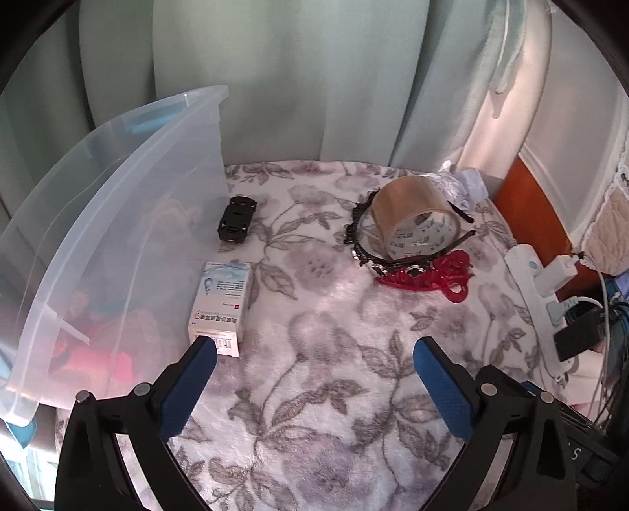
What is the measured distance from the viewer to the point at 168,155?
0.118m

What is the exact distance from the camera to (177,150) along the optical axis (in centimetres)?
12.9

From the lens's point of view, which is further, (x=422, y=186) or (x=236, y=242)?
(x=236, y=242)

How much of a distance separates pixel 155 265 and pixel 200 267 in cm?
7.9

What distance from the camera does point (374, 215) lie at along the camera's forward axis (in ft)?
0.808

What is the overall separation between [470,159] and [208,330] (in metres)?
0.472

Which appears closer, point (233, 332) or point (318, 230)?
point (233, 332)

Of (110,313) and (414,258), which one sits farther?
(414,258)

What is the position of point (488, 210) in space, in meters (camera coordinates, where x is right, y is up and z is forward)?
(0.301, 0.103, 0.323)

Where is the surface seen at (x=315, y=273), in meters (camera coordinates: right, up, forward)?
(0.003, -0.003, 0.244)

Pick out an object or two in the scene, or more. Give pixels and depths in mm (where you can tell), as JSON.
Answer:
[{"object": "curtain", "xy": [314, 79], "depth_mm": 237}, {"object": "pale wall", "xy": [507, 130]}]

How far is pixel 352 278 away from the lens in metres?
0.241

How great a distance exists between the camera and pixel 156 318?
0.137 metres

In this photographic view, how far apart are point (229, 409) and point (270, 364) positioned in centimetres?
5.3

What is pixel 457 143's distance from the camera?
0.997 ft

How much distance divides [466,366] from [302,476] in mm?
175

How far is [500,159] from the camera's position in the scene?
0.308m

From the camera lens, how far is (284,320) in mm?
215
